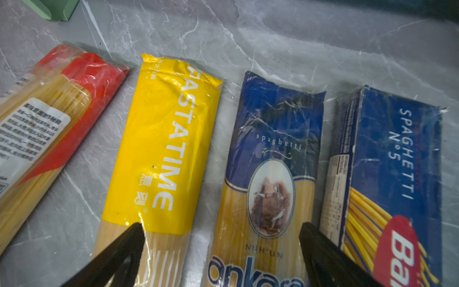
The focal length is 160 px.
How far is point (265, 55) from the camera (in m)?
0.189
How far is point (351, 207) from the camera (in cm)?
11.8
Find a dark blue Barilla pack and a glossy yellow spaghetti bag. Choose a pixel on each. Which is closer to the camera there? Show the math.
Dark blue Barilla pack: pixel (381, 216), depth ≈ 11.0 cm
Glossy yellow spaghetti bag: pixel (155, 185), depth ≈ 13.2 cm
Compare the depths: 11.0 < 13.2
Closer to the camera: dark blue Barilla pack
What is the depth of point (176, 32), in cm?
20.2
